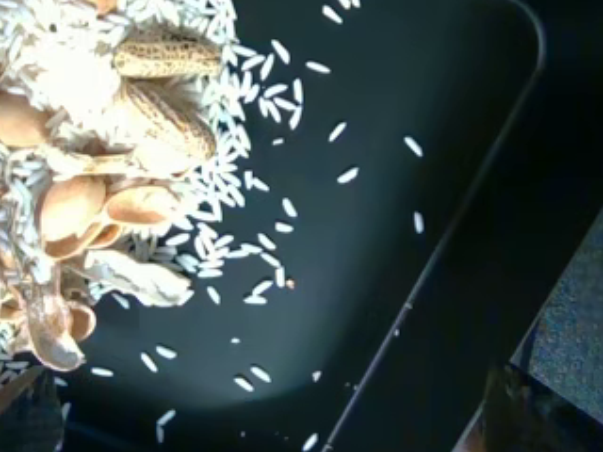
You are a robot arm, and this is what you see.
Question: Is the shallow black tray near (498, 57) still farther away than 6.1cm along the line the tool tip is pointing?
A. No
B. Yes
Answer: B

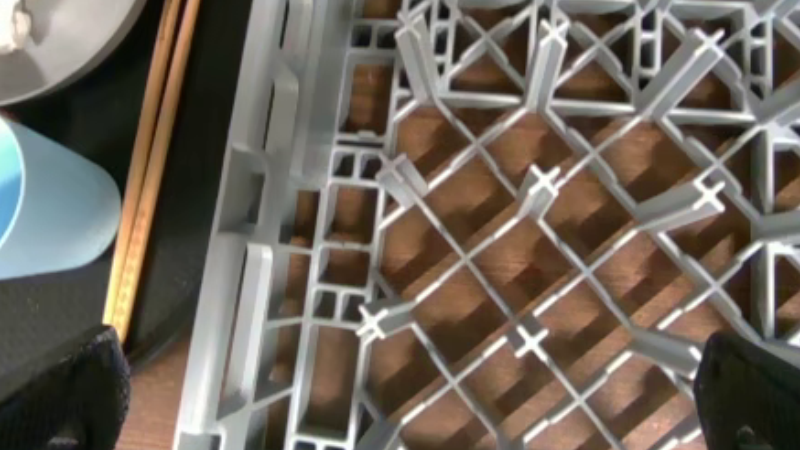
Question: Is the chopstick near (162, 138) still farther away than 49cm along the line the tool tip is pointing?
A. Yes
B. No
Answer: B

